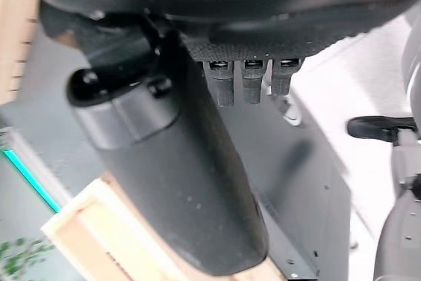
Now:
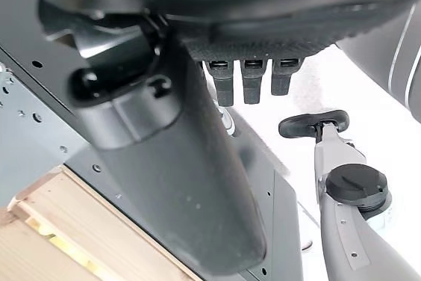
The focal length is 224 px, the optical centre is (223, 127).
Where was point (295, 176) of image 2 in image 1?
[356, 176]
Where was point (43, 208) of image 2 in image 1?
hidden
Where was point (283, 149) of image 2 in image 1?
[346, 147]
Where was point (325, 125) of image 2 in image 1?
[401, 130]
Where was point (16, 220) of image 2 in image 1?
hidden
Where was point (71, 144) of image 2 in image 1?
hidden
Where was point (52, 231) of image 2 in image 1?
hidden
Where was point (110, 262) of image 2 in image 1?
hidden
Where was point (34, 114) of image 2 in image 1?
hidden
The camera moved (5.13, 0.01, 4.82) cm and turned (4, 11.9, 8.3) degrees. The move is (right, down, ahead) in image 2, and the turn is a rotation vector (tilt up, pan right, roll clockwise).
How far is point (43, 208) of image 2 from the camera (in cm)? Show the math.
In image 1: hidden, so can't triangulate
Depth ~ 28.5 cm
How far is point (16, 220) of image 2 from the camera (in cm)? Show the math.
In image 1: hidden, so can't triangulate
Depth ~ 26.2 cm
